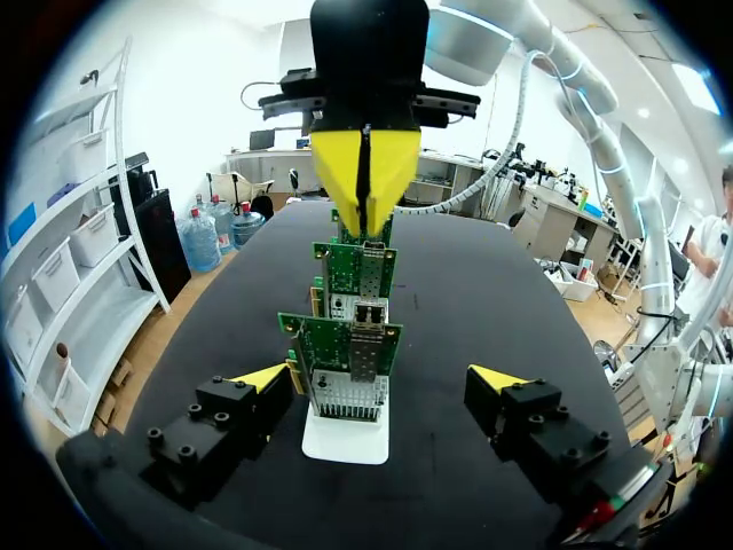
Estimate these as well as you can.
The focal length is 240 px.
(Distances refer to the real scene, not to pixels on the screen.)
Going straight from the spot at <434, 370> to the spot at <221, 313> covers thirty centimetres.
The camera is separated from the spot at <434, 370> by twenty-seven centimetres.
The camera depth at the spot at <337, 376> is fourteen centimetres.
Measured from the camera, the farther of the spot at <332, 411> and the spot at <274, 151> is the spot at <274, 151>.
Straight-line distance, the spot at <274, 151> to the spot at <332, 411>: two hundred fifty-six centimetres.
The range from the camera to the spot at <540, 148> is two hundred twenty-two centimetres.
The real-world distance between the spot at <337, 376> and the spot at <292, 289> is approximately twenty-five centimetres.
